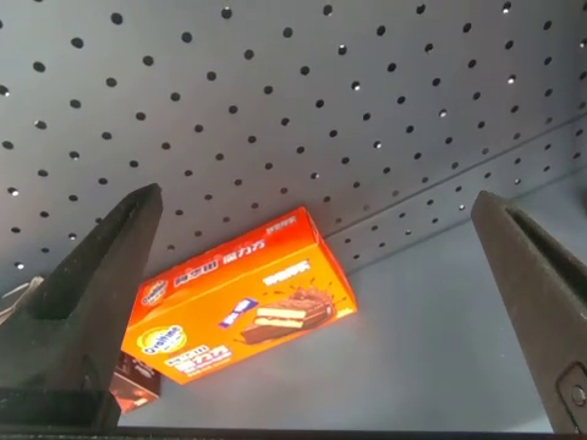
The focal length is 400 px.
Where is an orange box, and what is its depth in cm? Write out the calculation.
Pixel: (258, 291)
Edges: (128, 353), (333, 257)
Span in the image = √((333 - 128)² + (353 - 257)²) = 226 px
Actual span ≈ 17.4 cm
Depth = focal length × actual span / span in the image = 400 × 17.4 / 226 = 30.8 cm
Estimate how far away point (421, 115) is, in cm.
27.3
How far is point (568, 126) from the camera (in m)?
0.304
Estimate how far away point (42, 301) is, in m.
0.080
